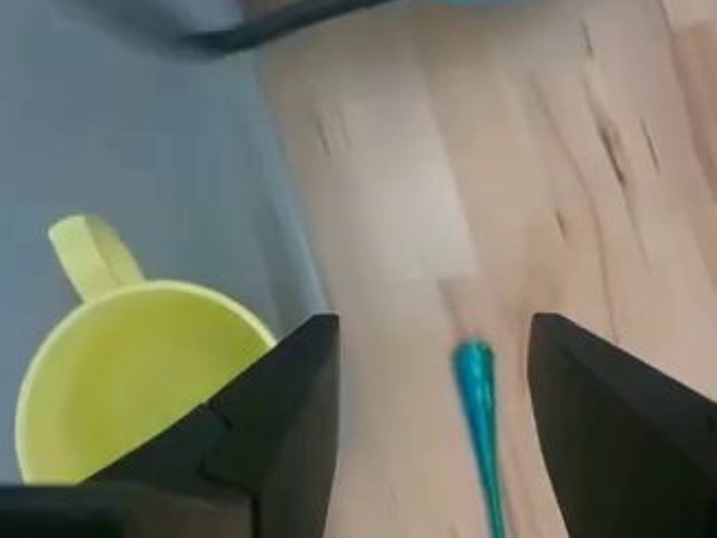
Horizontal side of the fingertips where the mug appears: left
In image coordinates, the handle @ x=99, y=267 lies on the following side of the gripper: left.
